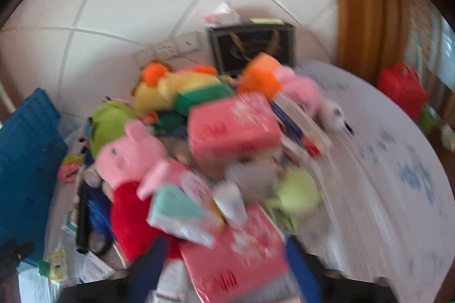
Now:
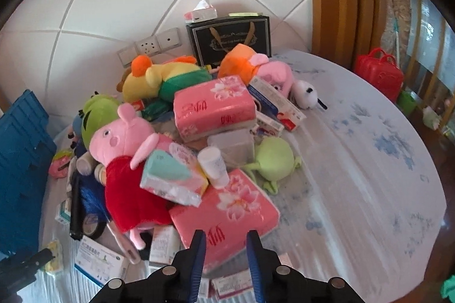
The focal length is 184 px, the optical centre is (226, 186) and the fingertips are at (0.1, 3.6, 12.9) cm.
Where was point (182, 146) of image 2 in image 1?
[197, 174]
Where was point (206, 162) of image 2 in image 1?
[222, 201]
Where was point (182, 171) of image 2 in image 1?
[195, 210]
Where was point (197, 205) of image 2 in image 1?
[210, 245]
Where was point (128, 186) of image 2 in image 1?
[135, 217]
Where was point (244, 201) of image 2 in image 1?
[261, 246]
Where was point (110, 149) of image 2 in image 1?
[117, 170]
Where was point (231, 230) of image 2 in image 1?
[245, 277]
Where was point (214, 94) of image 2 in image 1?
[234, 116]
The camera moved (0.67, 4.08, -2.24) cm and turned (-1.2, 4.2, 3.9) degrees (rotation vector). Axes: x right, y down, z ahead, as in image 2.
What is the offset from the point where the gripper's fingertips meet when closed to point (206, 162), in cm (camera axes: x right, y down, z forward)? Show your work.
In image 1: (222, 201)
Lens distortion: small
Corrected for the turn = (222, 201) rotated by (1.2, -4.2, -3.9) degrees = (209, 198)
Shift in y = 198 − 162 = 36 px
Pixels from centre = 198 − 186 = 12 px
Depth = (focal length × move down − pixels from centre × move ahead) ÷ shift = (184 × 4.08 − 12 × (-2.24)) ÷ 36 = (750.72 − (-26.88)) ÷ 36 = 777.6 ÷ 36 = 21.6 cm
Right of the camera = (x − centre x) × depth ÷ focal length = (206 − 226) × 21.6 ÷ 184 = -2.3 cm
Down from the camera = (y − centre y) × depth ÷ focal length = (162 − 186) × 21.6 ÷ 184 = -2.8 cm
From the fingertips = (right, down, depth) − fingertips = (-2.3, -2.8, 21.6) − (0.1, 3.6, 12.9) = (-2.4, -6.4, 8.7) cm
If I closed now, would that point be between the fingertips? no
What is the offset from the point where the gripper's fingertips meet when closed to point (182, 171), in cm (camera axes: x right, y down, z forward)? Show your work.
In image 1: (195, 210)
Lens distortion: small
Corrected for the turn = (195, 210) rotated by (1.2, -4.2, -3.9) degrees = (183, 209)
Shift in y = 209 − 171 = 38 px
Pixels from centre = 209 − 186 = 23 px
Depth = (focal length × move down − pixels from centre × move ahead) ÷ shift = (184 × 4.08 − 23 × (-2.24)) ÷ 38 = (750.72 − (-51.52)) ÷ 38 = 802.24 ÷ 38 = 21.1 cm
Right of the camera ≈ -5.2 cm
Down from the camera ≈ -1.8 cm
From the fingertips = (right, down, depth) − fingertips = (-5.2, -1.8, 21.1) − (0.1, 3.6, 12.9) = (-5.3, -5.4, 8.2) cm
If I closed now, would that point be between the fingertips? no
